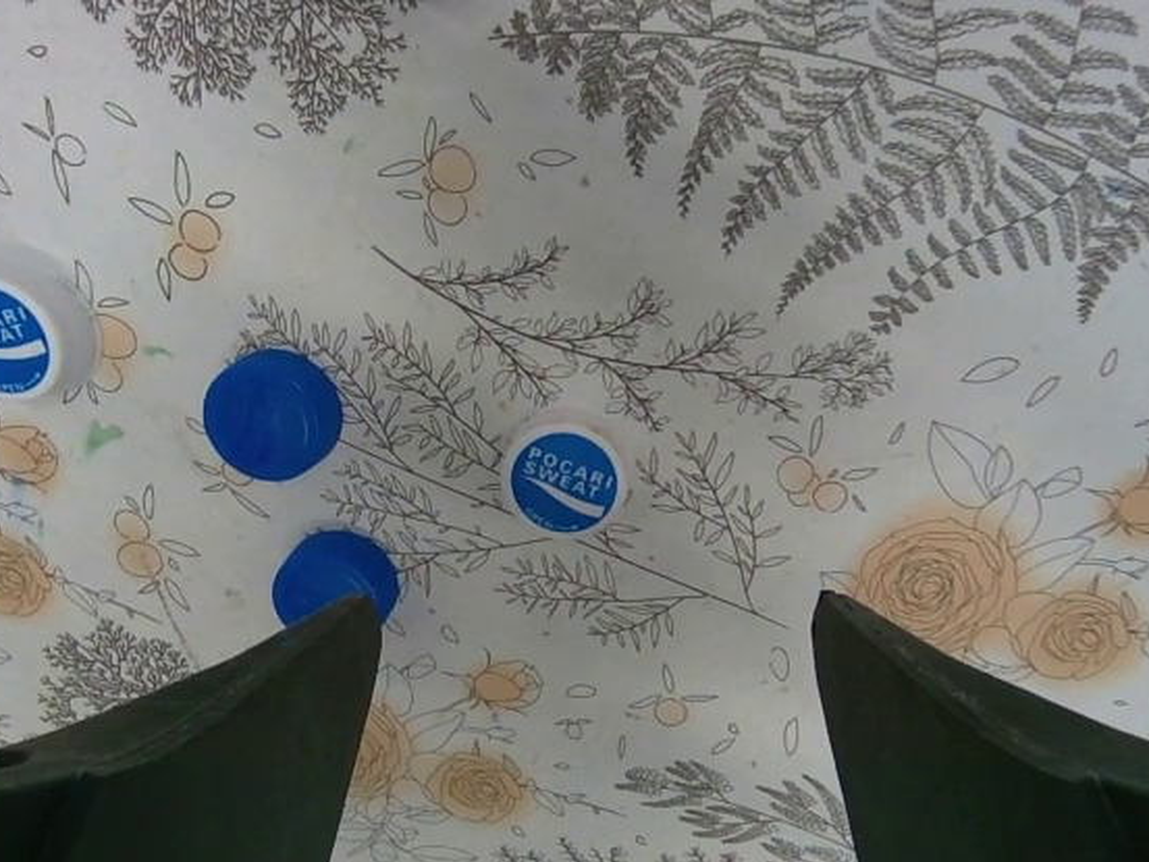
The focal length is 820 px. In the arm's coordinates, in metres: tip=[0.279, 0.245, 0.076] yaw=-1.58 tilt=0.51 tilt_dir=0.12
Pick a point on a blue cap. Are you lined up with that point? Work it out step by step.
Blue cap: pixel (273, 403)
Where the gripper would land: (612, 521)
Gap right in the picture ~ -0.078 m
Gap up in the picture ~ 0.026 m
Picture right, in the arm's axes = (cos(yaw), sin(yaw)) = (cos(-1.58), sin(-1.58)) = (-0.009, -1.000)
Picture up, in the arm's axes = (-sin(yaw), cos(yaw)) = (1.000, -0.009)
Move = gap right * picture right + gap up * picture up = -0.078 * (-0.009, -1.000) + 0.026 * (1.000, -0.009) = (0.027, 0.078) m
Target = tip + move = (0.279, 0.245) + (0.027, 0.078) = (0.306, 0.323) m
Length of the move = sqrt(0.027**2 + 0.078**2) = 0.083 m
Lined up (within 0.02 m)? 0.083 >= 0.02, so no
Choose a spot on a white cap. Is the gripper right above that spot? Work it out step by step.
White cap: pixel (17, 327)
Where the gripper would land: (612, 521)
Gap right in the picture ~ -0.133 m
Gap up in the picture ~ 0.045 m
Picture right, in the arm's axes = (cos(yaw), sin(yaw)) = (cos(-1.58), sin(-1.58)) = (-0.009, -1.000)
Picture up, in the arm's axes = (-sin(yaw), cos(yaw)) = (1.000, -0.009)
Move = gap right * picture right + gap up * picture up = -0.133 * (-0.009, -1.000) + 0.045 * (1.000, -0.009) = (0.046, 0.133) m
Target = tip + move = (0.279, 0.245) + (0.046, 0.133) = (0.325, 0.378) m
Length of the move = sqrt(0.046**2 + 0.133**2) = 0.141 m
Lined up (within 0.02 m)? 0.141 >= 0.02, so no
